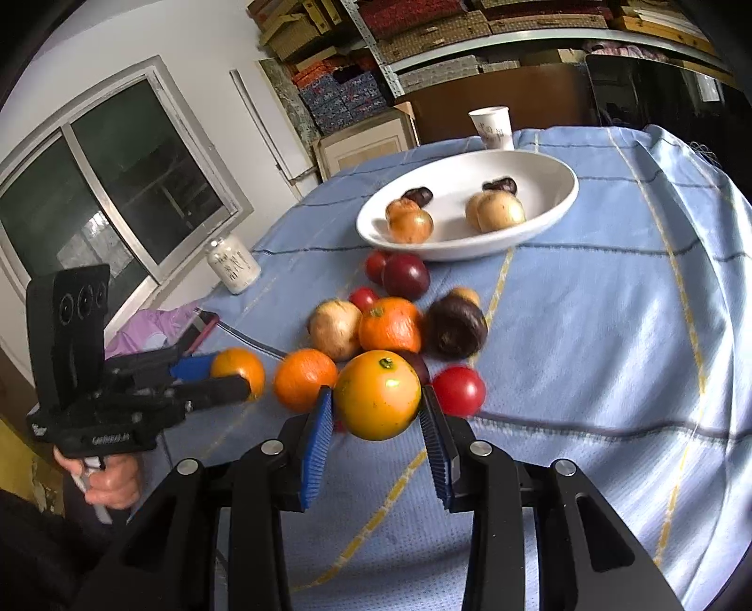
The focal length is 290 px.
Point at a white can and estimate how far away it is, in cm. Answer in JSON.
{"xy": [228, 257], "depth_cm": 39.0}
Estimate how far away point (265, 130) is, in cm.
127.1
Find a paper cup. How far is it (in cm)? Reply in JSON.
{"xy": [492, 124], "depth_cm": 38.0}
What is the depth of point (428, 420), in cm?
10.1
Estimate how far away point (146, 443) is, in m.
0.10
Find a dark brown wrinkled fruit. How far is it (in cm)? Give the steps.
Pixel: (455, 323)
Edges: (426, 314), (484, 342)
Apparent span = sqrt((484 - 426)**2 + (342 - 314)**2) = 64 px
Actual span ~ 3.9 cm
Distance from the camera = focal length * actual span / apparent span = 290 * 3.9 / 64 = 17.7 cm
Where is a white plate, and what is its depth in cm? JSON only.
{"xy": [546, 183], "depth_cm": 26.6}
